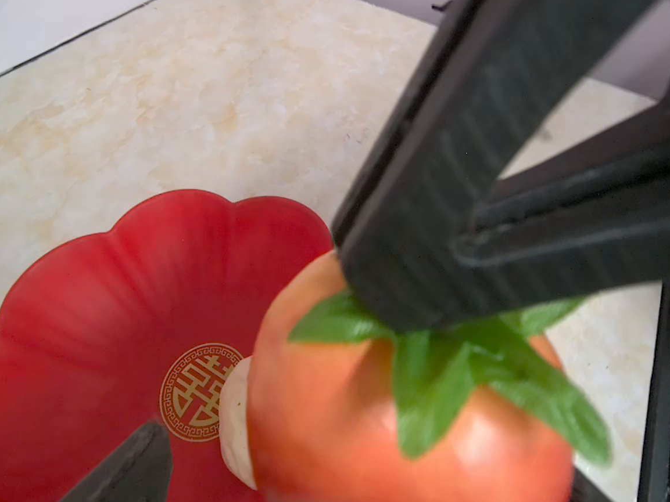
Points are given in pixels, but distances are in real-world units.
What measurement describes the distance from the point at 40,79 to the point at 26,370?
367 mm

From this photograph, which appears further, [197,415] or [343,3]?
[343,3]

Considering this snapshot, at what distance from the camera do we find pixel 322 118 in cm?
43.0

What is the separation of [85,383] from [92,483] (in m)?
0.22

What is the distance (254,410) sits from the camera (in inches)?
2.56

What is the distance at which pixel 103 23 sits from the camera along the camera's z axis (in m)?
0.56

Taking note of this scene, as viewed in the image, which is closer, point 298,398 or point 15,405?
point 298,398

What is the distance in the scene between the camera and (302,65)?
1.590 feet

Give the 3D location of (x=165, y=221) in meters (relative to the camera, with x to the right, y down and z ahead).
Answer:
(-0.128, -0.022, 0.291)

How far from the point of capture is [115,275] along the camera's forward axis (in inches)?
10.99

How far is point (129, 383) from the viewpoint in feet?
0.88

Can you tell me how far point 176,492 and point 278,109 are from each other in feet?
1.14

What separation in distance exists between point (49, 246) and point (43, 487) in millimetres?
183

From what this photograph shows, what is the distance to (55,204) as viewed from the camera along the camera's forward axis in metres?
0.35

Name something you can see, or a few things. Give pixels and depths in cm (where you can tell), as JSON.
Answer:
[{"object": "tomato", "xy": [369, 465]}, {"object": "red fruit bowl", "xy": [68, 343], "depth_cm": 25.7}]

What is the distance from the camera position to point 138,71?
462mm

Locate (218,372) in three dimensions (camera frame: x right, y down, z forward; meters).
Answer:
(-0.080, 0.078, 0.274)

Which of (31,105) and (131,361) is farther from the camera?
(31,105)
